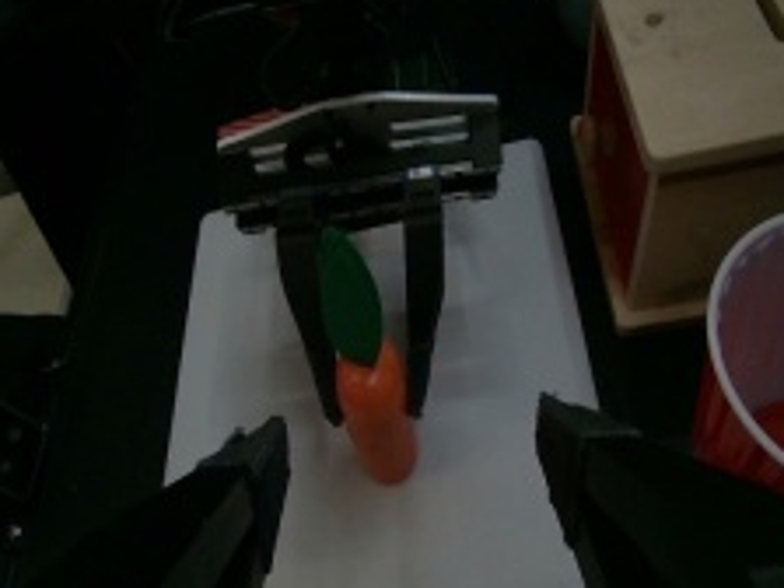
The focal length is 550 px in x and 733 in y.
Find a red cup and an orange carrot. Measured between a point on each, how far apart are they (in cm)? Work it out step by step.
Red cup: pixel (768, 323), depth: about 24.2 cm
Orange carrot: pixel (372, 400), depth: about 26.3 cm
Gap in the image plane: about 17.9 cm
Depth gap = 26.3 - 24.2 = 2.1 cm
Straight-line distance = sqrt(gap in the image plane^2 + depth gap^2) = sqrt(17.9^2 + 2.1^2) = 18.0 cm
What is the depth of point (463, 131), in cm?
26.8
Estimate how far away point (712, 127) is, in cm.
25.3
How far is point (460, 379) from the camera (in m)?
0.336
